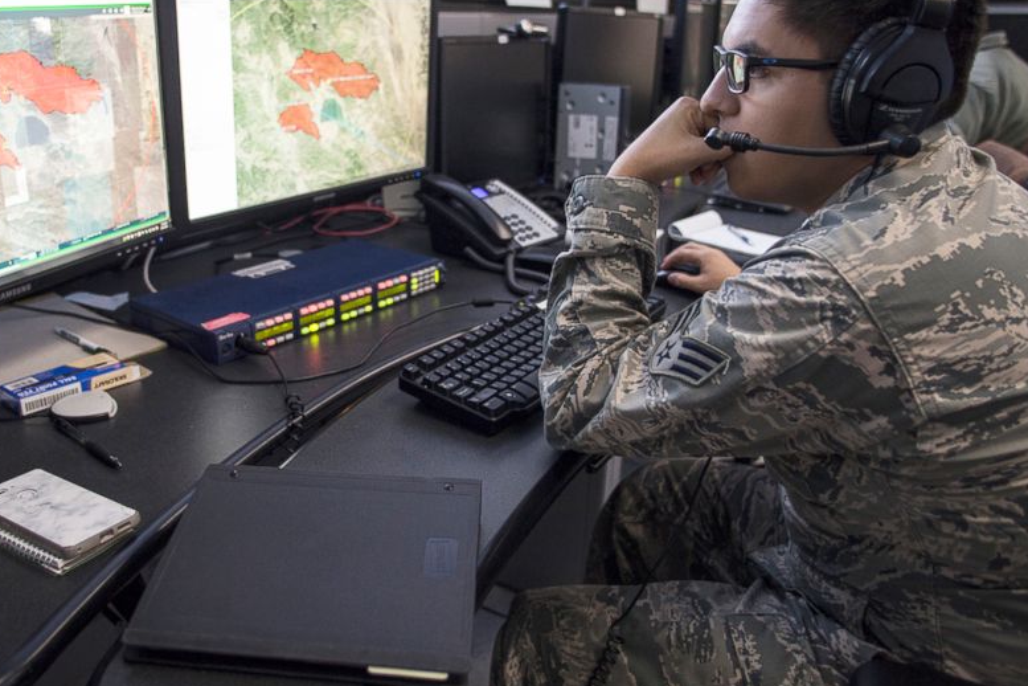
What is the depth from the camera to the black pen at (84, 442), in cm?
78.7
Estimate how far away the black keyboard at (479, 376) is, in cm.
90.0
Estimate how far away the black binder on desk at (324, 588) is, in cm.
58.1
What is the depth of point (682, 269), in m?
1.283
